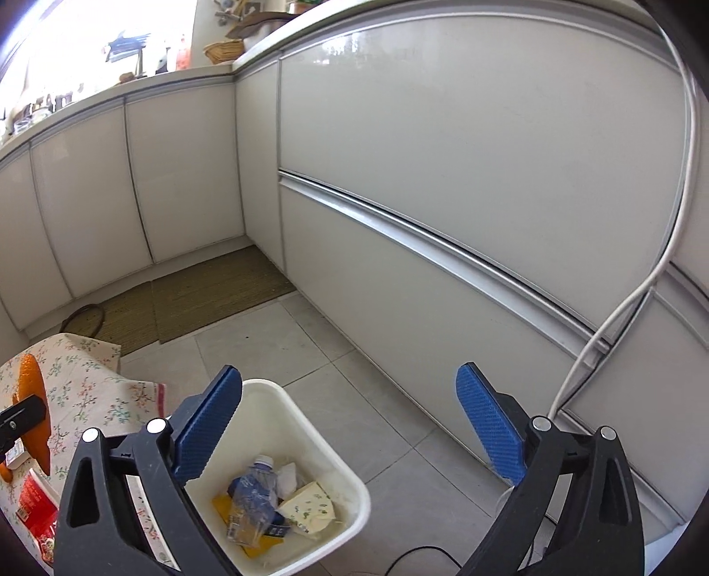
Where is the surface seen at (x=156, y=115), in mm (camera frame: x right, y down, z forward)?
(-631, -580, 580)

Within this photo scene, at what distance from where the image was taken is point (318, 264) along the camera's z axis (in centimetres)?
61.8

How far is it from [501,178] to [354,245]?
0.952 feet

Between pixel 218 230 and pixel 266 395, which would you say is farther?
pixel 218 230

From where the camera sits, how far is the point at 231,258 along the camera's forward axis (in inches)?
40.84

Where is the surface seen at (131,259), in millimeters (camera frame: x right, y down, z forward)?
(-811, -125, 778)

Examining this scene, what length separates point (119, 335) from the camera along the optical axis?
664mm

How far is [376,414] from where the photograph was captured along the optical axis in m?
0.557

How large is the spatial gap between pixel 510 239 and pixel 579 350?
0.143 meters

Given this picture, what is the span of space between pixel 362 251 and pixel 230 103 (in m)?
0.783

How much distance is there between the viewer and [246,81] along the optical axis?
0.617m

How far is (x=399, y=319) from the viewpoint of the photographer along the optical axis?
1.461ft

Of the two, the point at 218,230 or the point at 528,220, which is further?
the point at 218,230

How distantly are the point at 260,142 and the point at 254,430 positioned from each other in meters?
0.705

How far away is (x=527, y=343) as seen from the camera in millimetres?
261

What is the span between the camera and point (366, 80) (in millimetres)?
310

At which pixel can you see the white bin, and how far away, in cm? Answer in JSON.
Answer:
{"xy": [307, 428], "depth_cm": 27.2}

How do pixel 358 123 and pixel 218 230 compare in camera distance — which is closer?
pixel 358 123
